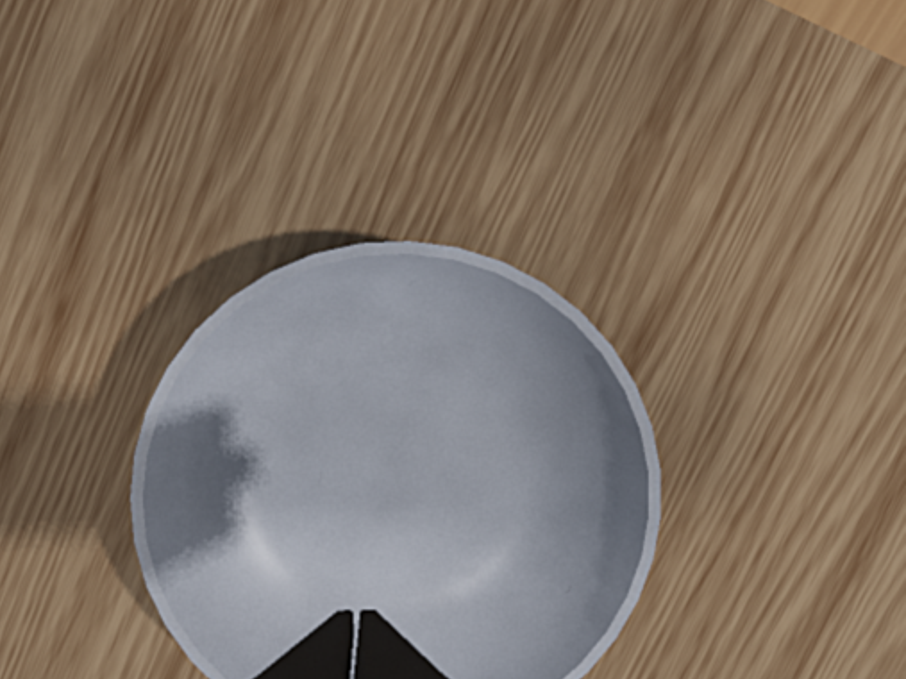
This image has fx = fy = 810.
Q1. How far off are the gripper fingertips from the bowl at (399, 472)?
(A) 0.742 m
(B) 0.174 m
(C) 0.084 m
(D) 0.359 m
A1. C

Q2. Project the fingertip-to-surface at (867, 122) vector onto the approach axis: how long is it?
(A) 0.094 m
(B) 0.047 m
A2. A

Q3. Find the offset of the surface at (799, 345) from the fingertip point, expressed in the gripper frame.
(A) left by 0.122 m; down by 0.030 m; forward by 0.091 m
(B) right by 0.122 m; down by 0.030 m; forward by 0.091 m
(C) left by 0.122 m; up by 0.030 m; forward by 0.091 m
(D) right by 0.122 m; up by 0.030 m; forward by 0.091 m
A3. D

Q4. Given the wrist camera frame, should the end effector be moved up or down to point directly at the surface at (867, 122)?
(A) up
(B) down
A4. A

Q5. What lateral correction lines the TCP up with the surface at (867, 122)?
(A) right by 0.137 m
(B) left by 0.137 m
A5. A

